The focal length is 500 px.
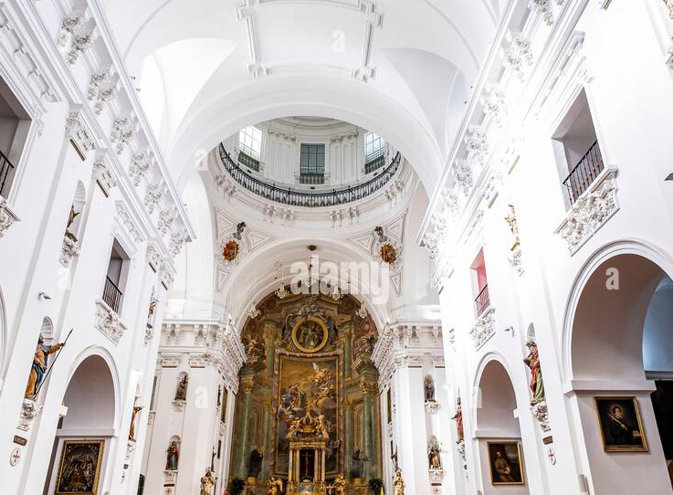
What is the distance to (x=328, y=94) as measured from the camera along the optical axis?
573 inches

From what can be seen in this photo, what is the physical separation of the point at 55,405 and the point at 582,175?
813 centimetres

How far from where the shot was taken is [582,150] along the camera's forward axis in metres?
7.53

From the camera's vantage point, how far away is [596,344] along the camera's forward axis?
6254mm

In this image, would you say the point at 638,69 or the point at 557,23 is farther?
the point at 557,23

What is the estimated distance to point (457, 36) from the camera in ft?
34.8

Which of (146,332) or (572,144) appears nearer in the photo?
(572,144)

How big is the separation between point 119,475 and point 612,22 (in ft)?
34.4

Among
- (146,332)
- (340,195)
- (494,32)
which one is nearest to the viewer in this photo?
(494,32)

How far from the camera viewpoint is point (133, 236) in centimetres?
1063

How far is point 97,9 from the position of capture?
26.6ft

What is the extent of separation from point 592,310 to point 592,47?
314cm

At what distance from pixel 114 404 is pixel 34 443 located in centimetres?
276

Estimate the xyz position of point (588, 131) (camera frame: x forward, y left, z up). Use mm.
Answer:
(7394, -3582, 1586)

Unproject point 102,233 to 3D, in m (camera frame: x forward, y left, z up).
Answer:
(8.90, 4.09, 0.18)

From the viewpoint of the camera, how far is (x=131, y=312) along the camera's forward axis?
1035 centimetres

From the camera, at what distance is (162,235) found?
1200cm

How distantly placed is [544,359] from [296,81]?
10.2 meters

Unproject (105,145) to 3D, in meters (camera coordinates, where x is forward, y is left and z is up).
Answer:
(8.92, 3.94, 1.66)

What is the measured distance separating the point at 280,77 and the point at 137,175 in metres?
5.30

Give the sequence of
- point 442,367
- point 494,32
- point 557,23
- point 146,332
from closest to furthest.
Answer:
point 557,23
point 494,32
point 146,332
point 442,367

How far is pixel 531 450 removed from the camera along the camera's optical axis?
7068 millimetres

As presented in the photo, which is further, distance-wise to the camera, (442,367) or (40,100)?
(442,367)
